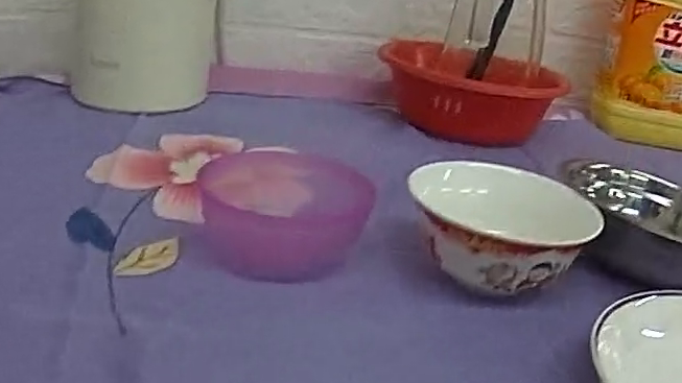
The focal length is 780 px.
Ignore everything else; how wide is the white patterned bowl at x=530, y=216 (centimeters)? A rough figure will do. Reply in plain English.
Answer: The width of the white patterned bowl at x=530, y=216 is 9 cm.
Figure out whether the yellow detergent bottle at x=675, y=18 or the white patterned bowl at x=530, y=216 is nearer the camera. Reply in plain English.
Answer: Depth-wise, of the white patterned bowl at x=530, y=216 and the yellow detergent bottle at x=675, y=18, the nearer is the white patterned bowl.
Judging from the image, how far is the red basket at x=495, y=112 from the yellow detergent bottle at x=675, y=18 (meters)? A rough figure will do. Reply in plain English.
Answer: The red basket at x=495, y=112 and the yellow detergent bottle at x=675, y=18 sit about 0.25 m from each other.
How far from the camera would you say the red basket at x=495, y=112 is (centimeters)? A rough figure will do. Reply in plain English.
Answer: Along the camera's viewing axis, the red basket at x=495, y=112 is 68 cm out.
